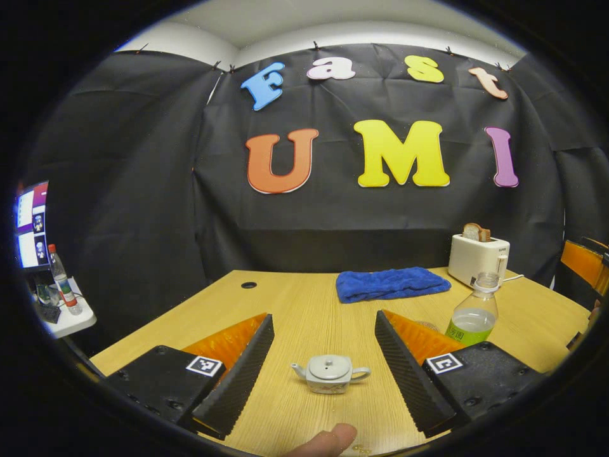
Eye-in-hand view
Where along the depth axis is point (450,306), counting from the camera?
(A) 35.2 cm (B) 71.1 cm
A

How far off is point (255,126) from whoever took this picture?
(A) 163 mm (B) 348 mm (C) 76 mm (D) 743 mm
D

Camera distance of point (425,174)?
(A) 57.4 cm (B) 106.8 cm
A

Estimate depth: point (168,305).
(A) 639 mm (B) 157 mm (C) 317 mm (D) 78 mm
A

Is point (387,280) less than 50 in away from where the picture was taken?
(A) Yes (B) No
A

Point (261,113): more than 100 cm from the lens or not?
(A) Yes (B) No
B

